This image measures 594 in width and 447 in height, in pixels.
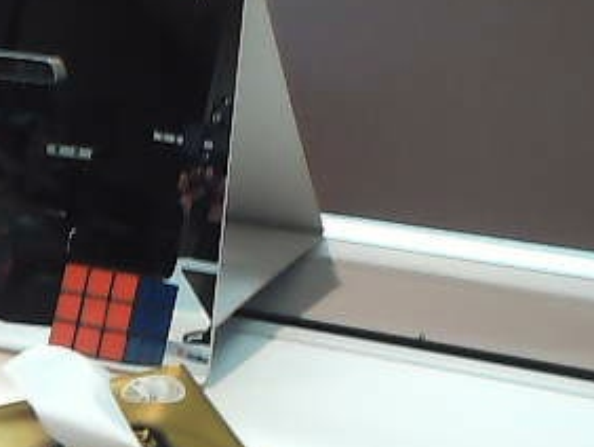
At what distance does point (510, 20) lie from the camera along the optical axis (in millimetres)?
578

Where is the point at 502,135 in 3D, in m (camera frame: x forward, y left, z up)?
(0.608, -0.131, 0.056)

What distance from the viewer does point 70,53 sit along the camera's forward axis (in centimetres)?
49.3

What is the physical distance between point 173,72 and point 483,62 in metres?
0.213

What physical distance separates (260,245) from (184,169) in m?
0.152

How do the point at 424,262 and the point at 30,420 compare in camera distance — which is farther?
the point at 424,262

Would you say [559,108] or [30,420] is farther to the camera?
[559,108]

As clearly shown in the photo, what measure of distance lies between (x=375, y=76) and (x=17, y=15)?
23.0cm

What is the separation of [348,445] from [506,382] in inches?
4.16

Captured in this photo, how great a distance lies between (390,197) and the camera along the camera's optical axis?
0.649 m

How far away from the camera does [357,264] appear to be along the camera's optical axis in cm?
63.8

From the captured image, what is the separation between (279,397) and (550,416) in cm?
13.5

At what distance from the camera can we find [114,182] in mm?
495

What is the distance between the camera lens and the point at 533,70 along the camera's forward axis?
0.585 metres

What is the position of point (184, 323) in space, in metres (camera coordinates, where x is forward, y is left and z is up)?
(0.490, 0.057, -0.051)

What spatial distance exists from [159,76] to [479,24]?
214 mm

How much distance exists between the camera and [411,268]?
63.7 centimetres

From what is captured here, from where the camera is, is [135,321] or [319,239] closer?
[135,321]

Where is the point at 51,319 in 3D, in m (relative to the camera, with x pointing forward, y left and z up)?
(0.511, 0.129, -0.051)

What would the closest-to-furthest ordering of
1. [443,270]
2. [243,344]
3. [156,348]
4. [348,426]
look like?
[348,426]
[156,348]
[243,344]
[443,270]

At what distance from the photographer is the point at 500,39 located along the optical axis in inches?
22.99

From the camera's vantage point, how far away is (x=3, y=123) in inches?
20.02

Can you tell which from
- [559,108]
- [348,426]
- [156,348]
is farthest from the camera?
[559,108]
